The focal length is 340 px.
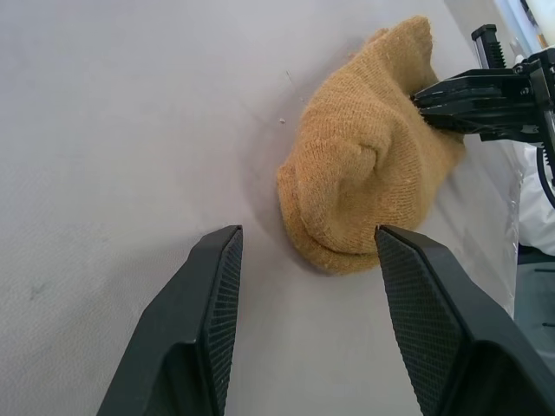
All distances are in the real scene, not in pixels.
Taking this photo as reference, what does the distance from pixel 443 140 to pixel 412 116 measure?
0.120ft

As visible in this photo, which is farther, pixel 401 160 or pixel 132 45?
pixel 401 160

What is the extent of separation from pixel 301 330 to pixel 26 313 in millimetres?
73

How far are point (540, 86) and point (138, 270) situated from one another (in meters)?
0.240

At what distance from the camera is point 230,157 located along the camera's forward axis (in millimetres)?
114

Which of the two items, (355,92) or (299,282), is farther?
(355,92)

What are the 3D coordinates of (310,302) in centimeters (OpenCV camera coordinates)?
(1.2, 3.1, 11.5)

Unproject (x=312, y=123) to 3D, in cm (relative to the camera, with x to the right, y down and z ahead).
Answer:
(1.4, -3.2, 12.8)

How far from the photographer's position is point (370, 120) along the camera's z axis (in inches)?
4.99

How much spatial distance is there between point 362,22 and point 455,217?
5.19 inches

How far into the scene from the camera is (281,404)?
9.2cm

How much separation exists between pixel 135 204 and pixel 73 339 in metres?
0.034

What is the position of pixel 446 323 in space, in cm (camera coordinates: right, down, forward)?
(3.1, 2.1, 6.3)

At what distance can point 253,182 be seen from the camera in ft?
0.379

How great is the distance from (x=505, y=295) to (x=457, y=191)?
7.6 cm

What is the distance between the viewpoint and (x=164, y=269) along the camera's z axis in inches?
3.46

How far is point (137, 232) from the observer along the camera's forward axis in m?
0.088

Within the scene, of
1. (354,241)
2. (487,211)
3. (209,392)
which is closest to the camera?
(209,392)

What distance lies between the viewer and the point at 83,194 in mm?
84

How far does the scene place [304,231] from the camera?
0.386 feet

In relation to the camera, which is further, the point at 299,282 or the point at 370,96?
the point at 370,96

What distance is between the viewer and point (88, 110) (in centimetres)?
9.1

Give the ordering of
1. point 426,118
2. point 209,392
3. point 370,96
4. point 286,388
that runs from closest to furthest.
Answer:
1. point 209,392
2. point 286,388
3. point 370,96
4. point 426,118
